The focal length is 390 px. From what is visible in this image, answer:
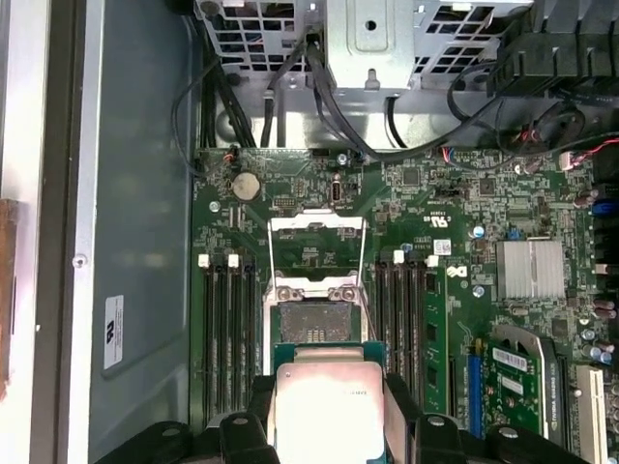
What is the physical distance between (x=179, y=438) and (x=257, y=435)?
0.02m

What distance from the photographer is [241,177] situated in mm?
279

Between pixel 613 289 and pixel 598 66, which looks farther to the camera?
pixel 613 289

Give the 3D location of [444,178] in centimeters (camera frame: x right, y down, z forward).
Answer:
(10.3, -4.4, 28.9)

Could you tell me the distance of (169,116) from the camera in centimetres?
24.3

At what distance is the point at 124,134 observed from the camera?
17.7 centimetres

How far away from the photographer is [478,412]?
0.878ft

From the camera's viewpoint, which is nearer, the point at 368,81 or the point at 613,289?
the point at 368,81

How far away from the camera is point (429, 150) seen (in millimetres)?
290

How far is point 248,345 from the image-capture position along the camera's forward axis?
0.897 ft

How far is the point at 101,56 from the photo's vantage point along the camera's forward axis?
136 mm

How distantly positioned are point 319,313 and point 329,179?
9.9 centimetres

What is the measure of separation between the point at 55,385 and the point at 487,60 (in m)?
0.32

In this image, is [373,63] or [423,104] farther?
[423,104]

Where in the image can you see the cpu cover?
(317, 223)

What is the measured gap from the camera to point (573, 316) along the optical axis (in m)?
0.28

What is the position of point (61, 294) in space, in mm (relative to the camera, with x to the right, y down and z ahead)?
(-84, 20, 129)

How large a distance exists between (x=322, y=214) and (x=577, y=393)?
22.4cm
